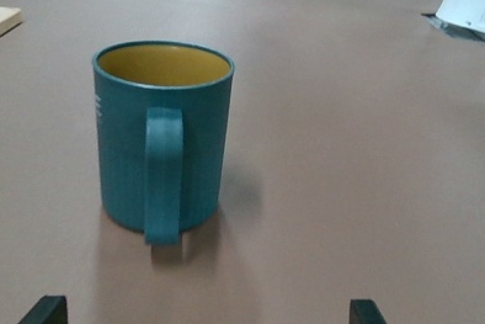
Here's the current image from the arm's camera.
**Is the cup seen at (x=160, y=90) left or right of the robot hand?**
left

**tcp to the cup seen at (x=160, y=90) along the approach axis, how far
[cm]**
around 8.5 centimetres

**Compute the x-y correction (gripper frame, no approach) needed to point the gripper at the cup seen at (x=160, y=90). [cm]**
left: 3.0 centimetres; up: 7.3 centimetres

